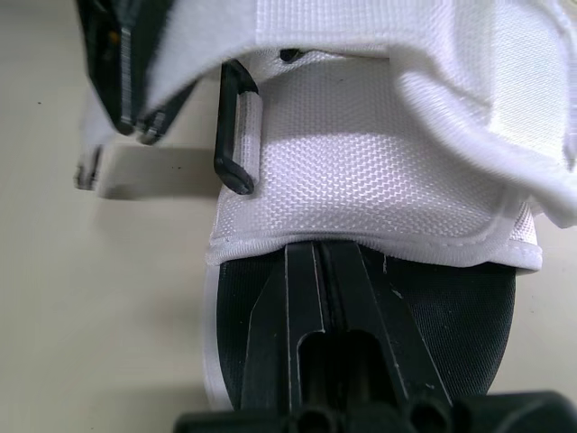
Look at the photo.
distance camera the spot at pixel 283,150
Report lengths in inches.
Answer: Its depth is about 3.7 inches.
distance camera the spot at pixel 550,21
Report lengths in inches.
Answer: Its depth is about 3.9 inches.
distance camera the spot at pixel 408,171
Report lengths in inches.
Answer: Its depth is about 3.4 inches.
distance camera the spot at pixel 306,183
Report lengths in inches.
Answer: Its depth is about 3.5 inches.
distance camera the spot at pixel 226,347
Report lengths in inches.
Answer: Its depth is about 3.7 inches.
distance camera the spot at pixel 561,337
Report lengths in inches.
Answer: Its depth is about 4.6 inches.
